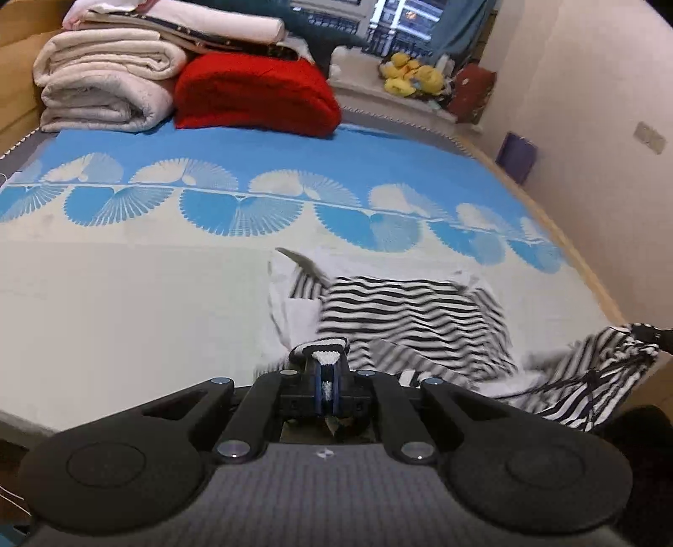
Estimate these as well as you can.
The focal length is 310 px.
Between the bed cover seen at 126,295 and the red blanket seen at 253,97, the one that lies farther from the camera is the red blanket.
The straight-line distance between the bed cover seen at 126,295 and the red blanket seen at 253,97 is 0.730 m.
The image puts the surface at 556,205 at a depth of 1.235 m.
